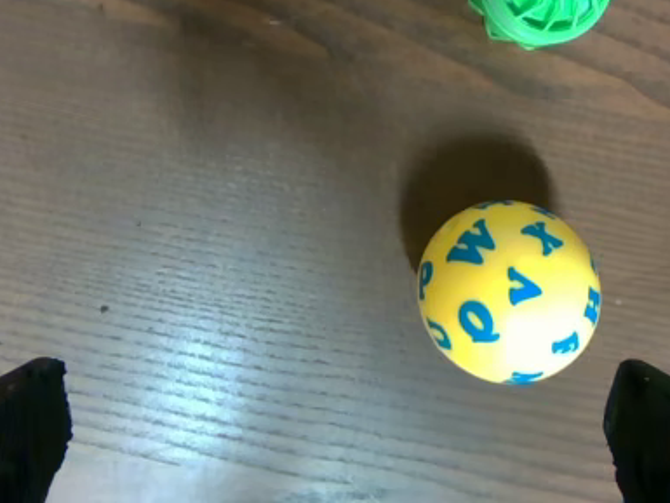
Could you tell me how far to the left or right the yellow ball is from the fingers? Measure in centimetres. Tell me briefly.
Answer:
About 5.8 centimetres right.
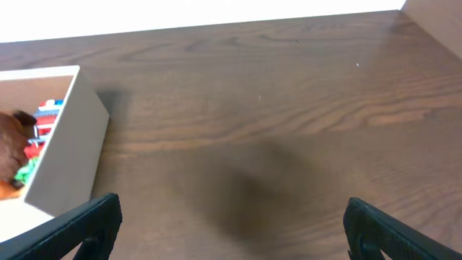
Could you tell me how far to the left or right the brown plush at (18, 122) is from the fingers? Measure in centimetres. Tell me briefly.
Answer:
About 29.3 centimetres left.
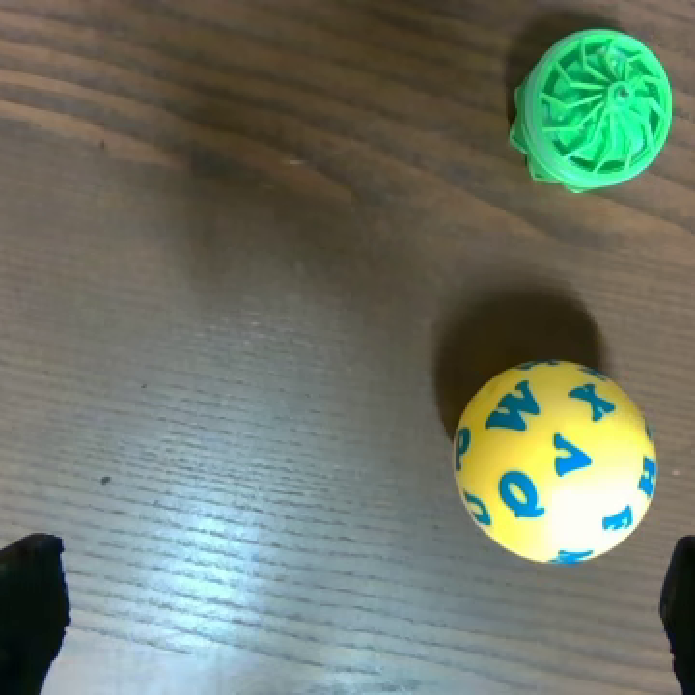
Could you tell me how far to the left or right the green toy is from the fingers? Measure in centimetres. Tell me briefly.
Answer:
About 7.8 centimetres right.
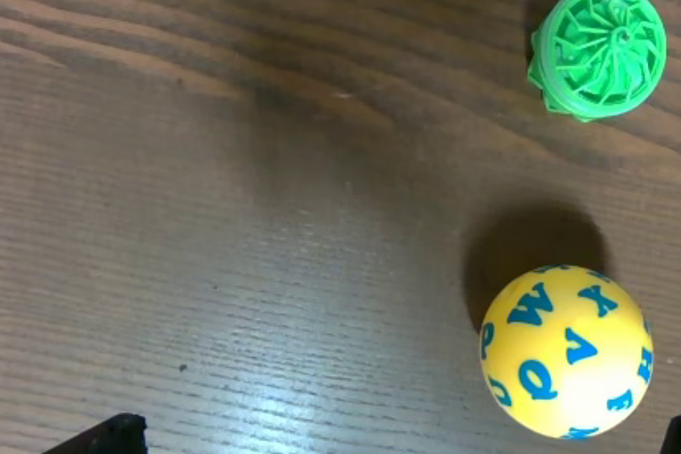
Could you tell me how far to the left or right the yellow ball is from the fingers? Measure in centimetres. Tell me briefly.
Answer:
About 5.8 centimetres right.
